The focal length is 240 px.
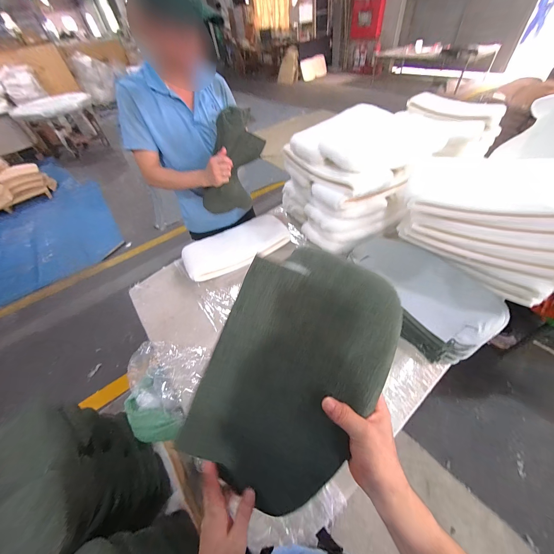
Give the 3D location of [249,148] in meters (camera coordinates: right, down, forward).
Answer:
(-0.104, -0.485, 0.906)

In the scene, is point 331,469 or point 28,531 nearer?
point 331,469

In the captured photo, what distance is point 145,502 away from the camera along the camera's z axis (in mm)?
919

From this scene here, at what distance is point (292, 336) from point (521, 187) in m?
0.836

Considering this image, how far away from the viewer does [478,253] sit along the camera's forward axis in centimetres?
74.4

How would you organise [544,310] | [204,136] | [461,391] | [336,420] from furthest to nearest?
[461,391], [544,310], [204,136], [336,420]

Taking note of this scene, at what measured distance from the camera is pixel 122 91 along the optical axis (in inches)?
31.45

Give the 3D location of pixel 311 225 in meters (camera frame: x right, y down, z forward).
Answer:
(0.150, -0.228, 1.052)

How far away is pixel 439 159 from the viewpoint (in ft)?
2.874

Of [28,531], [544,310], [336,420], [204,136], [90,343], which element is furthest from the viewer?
[90,343]

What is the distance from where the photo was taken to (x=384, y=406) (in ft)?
1.153

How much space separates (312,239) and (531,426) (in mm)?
1397

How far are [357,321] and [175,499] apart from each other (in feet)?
4.154

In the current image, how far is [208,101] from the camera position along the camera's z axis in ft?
3.071

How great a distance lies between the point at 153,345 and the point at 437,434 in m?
1.450

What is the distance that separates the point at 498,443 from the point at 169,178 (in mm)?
1896

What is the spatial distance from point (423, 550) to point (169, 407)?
704 millimetres

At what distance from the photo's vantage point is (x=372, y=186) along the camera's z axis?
79.0cm

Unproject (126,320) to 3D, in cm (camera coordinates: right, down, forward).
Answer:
(-113.3, 32.7, 181.1)

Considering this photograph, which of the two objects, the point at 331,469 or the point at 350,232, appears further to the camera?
the point at 350,232

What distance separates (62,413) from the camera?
81.0 centimetres

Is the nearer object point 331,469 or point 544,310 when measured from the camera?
point 331,469

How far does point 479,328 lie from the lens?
2.189ft
